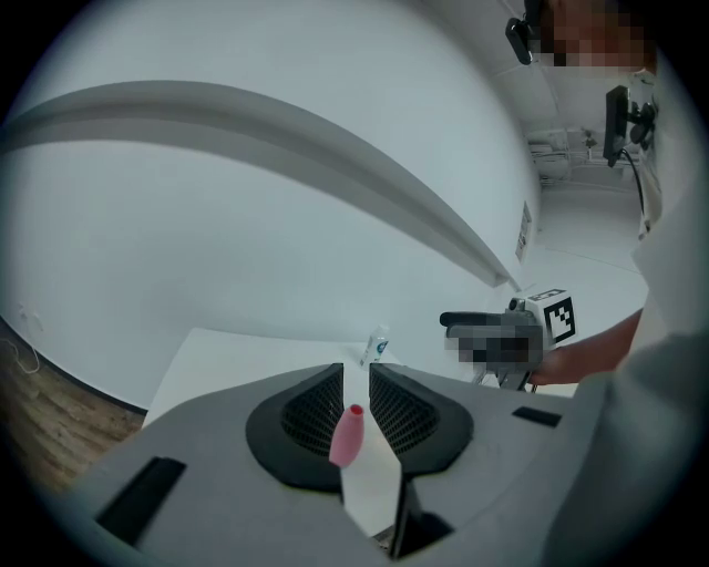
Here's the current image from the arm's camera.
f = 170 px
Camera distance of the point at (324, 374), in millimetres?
roughly 90mm

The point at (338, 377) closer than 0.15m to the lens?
yes

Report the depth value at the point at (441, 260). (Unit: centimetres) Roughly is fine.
roughly 94cm

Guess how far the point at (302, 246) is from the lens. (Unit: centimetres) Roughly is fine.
roughly 58cm

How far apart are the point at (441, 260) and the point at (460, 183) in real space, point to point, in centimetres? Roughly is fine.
roughly 45cm

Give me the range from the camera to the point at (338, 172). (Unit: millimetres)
roughly 561mm

